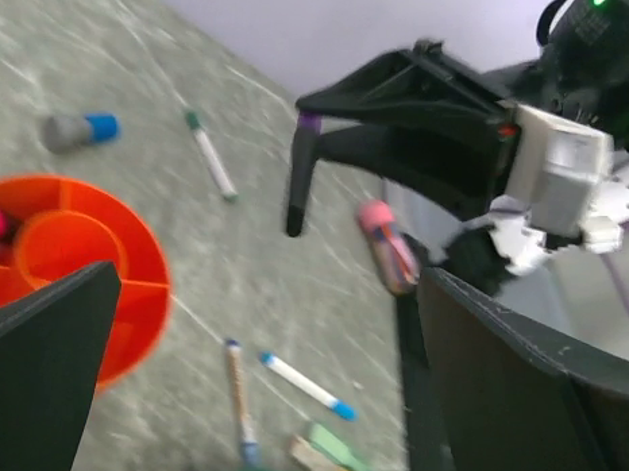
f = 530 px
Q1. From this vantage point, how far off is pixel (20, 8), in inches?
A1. 20.3 inches

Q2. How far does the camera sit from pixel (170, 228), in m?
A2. 0.520 meters

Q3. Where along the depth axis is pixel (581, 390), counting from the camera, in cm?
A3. 7.1 centimeters

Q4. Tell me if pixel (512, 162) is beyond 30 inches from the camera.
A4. no

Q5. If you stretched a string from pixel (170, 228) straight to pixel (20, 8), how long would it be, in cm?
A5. 27.8 centimeters

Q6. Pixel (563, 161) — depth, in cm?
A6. 27.0 centimeters

